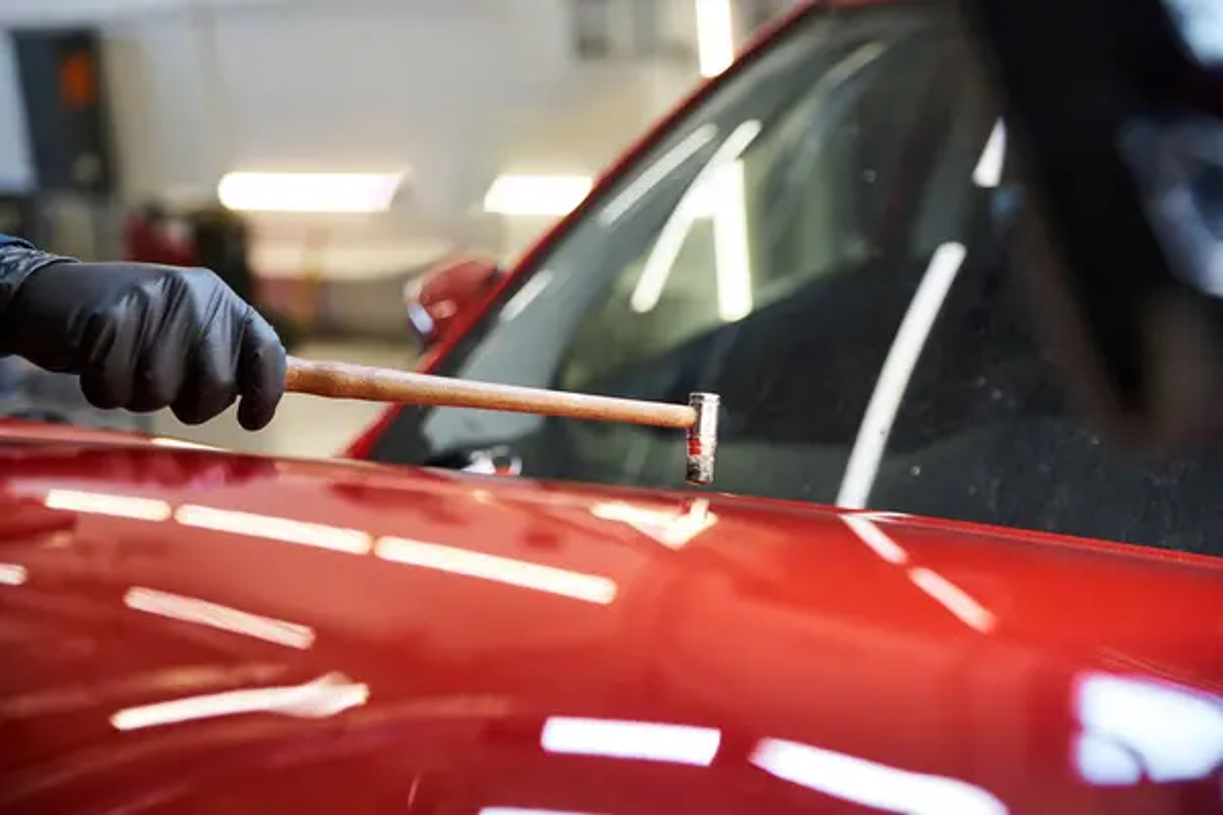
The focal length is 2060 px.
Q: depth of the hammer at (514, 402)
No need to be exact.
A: 115 cm
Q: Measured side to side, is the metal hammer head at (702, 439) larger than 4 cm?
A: no
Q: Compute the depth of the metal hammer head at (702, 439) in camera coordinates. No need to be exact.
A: 125 cm
